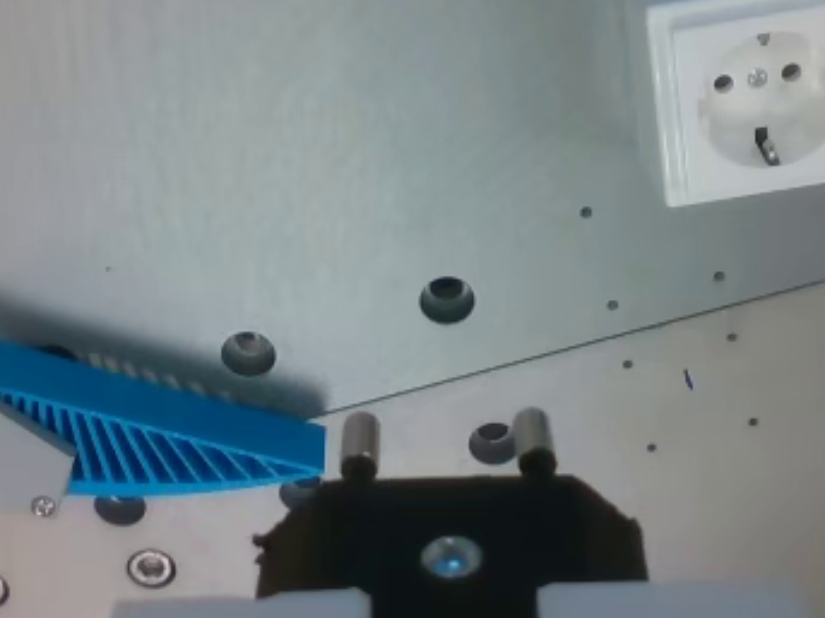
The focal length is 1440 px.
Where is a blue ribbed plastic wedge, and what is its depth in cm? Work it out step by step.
Location: (143, 436)
Edges: (116, 494), (146, 380)
Size in pixels = sqrt((146 - 116)^2 + (494 - 380)^2) = 118 px
True size ≈ 3.8 cm
Depth = focal length * true size / size in pixels = 1440 * 3.8 / 118 = 46.4 cm
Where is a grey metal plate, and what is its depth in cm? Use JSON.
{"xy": [133, 3], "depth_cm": 43.3}
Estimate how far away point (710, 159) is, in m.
0.41
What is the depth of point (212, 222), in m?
0.47
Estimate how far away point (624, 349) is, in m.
0.49
